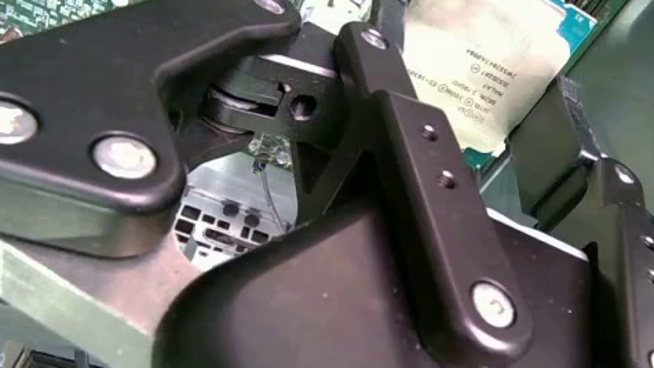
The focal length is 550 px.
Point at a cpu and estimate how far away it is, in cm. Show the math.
Position in the image: (514, 31)
Endpoints: (408, 7), (538, 96)
Apparent span = sqrt((538 - 408)**2 + (96 - 7)**2) = 158 px
Physical span ~ 3.9 cm
Distance from the camera = focal length * physical span / apparent span = 550 * 3.9 / 158 = 13.6 cm
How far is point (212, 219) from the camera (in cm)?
36.1
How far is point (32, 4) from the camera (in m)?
0.26
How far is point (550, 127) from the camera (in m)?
0.13
